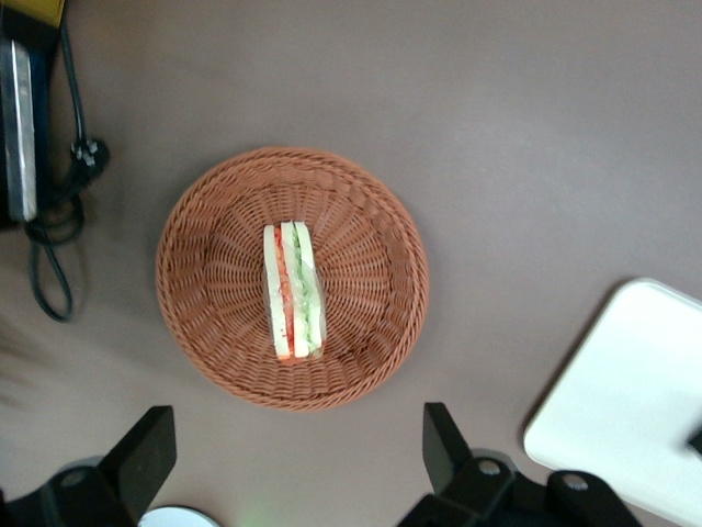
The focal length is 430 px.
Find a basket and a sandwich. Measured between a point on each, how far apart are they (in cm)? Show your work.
Basket: pixel (369, 253), depth ≈ 47.9 cm
Sandwich: pixel (298, 326), depth ≈ 40.7 cm
Gap in the image plane ≈ 10.1 cm
Depth gap = 47.9 − 40.7 = 7.2 cm
Total distance = √(gap in the image plane² + depth gap²) = √(10.1² + 7.2²) = 12.4 cm
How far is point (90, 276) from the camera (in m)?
0.510
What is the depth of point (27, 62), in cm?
36.1
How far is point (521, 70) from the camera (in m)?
0.437
